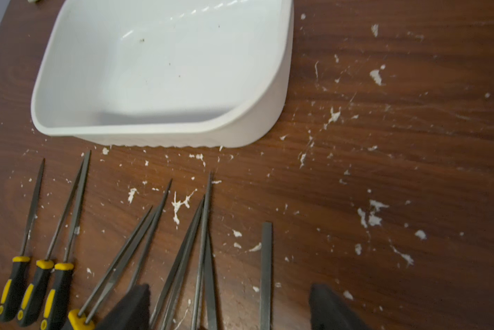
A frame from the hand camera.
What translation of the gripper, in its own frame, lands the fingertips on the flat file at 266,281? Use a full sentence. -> The gripper should go 0.033 m to the right, 0.054 m down and 0.051 m forward.
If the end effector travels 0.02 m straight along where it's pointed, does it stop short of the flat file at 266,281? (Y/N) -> Y
